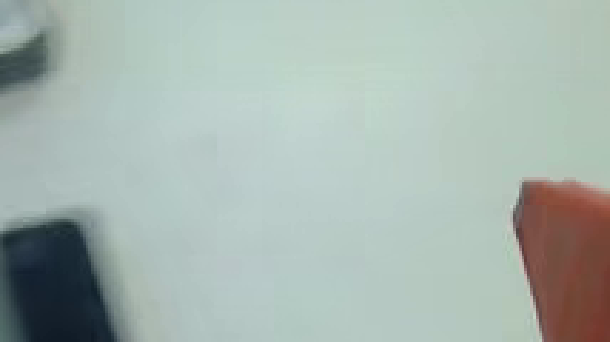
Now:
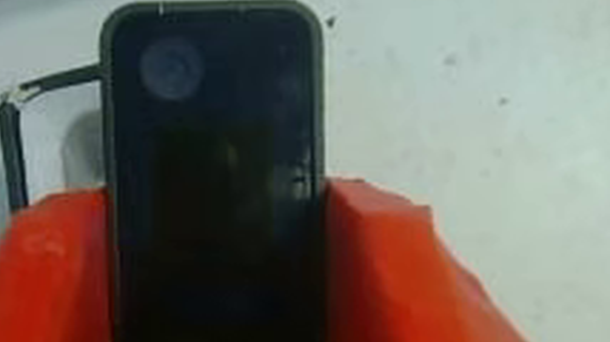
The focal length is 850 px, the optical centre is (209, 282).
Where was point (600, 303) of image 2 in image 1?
out of view
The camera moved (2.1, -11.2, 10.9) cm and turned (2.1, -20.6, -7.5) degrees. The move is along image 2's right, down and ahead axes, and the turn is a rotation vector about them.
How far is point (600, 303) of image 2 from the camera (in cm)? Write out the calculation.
Same point in image 1: out of view, so can't triangulate
Depth ≈ 14.8 cm
